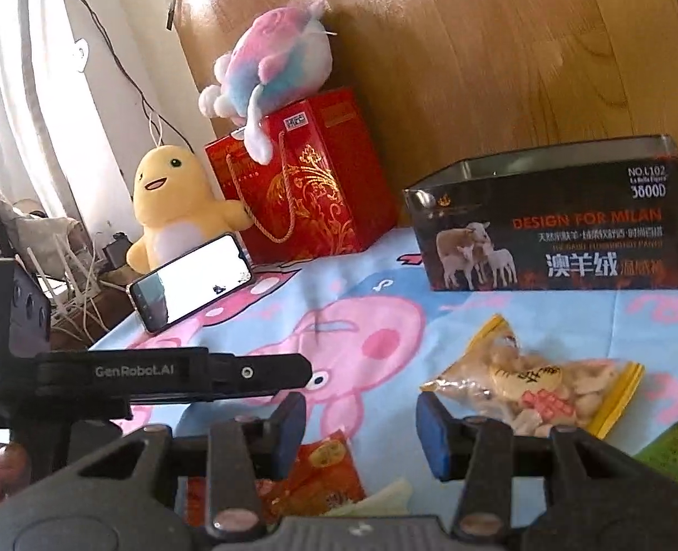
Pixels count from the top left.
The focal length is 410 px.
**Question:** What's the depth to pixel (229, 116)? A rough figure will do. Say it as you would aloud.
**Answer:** Twenty inches

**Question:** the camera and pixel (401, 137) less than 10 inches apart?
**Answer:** Nope

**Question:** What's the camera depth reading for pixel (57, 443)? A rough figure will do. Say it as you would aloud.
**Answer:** Five inches

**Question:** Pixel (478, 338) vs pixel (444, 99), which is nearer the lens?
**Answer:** Pixel (478, 338)

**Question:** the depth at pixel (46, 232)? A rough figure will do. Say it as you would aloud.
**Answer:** Thirty inches

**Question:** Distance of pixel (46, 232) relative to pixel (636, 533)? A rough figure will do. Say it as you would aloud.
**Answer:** Forty inches

